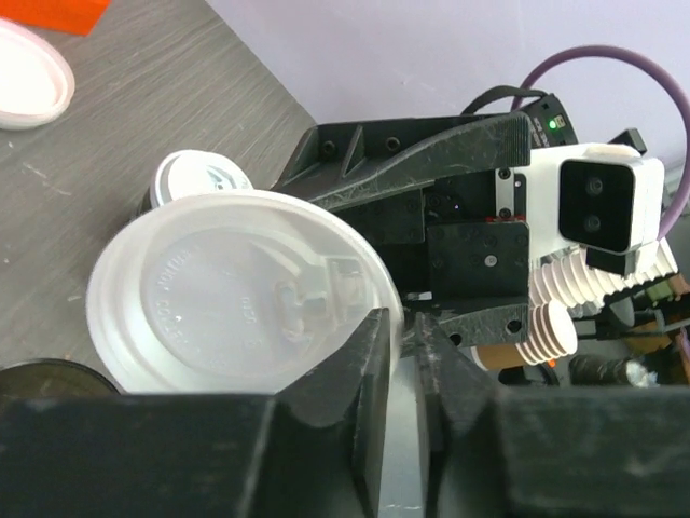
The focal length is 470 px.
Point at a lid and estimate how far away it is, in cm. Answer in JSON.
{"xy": [240, 281], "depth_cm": 15.2}
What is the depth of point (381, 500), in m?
0.525
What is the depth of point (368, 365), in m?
0.095
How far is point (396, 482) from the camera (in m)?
0.553
